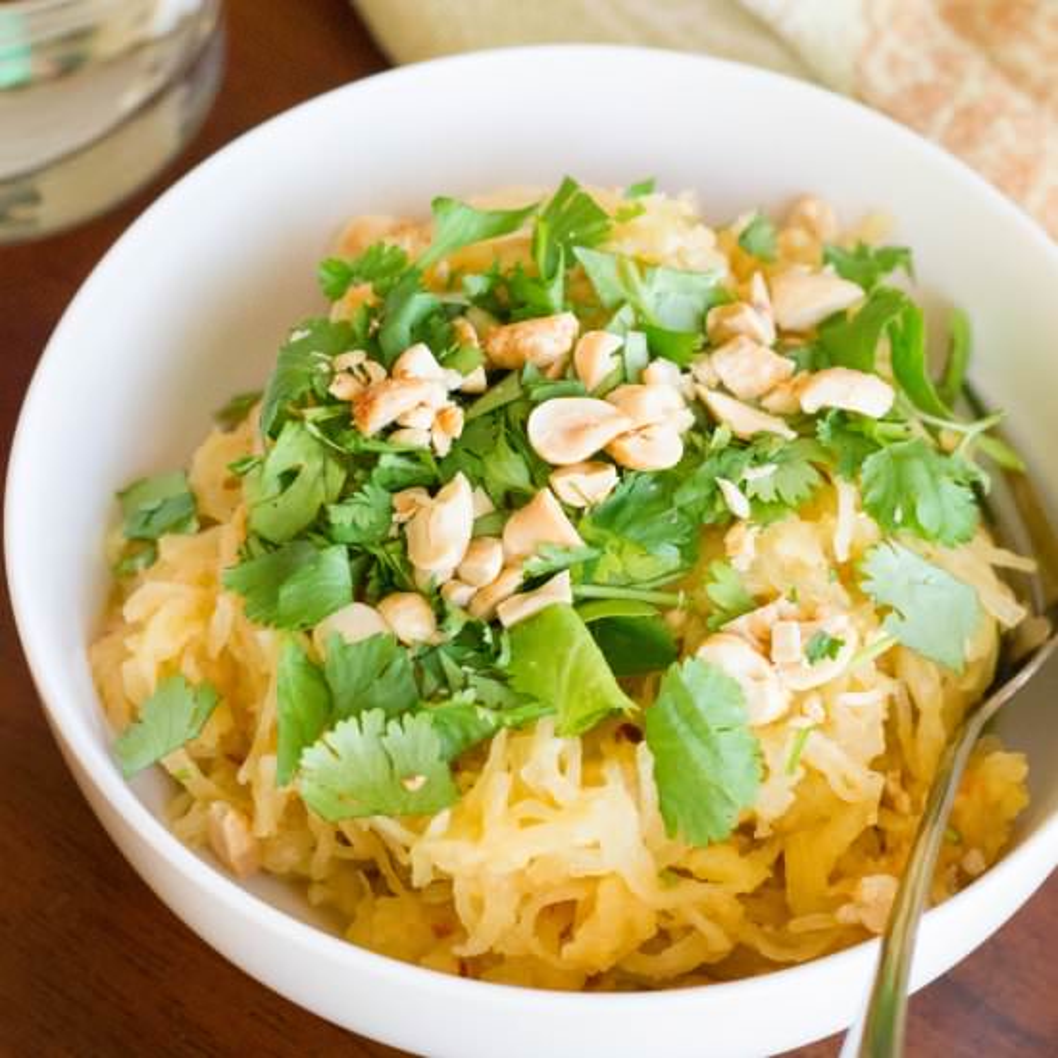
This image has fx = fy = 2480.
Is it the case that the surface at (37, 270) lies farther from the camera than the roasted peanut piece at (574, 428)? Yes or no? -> Yes.
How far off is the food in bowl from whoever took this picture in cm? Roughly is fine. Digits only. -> 33
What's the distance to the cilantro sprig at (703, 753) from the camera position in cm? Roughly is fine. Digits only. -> 32
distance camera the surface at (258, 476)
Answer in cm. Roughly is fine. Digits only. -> 35
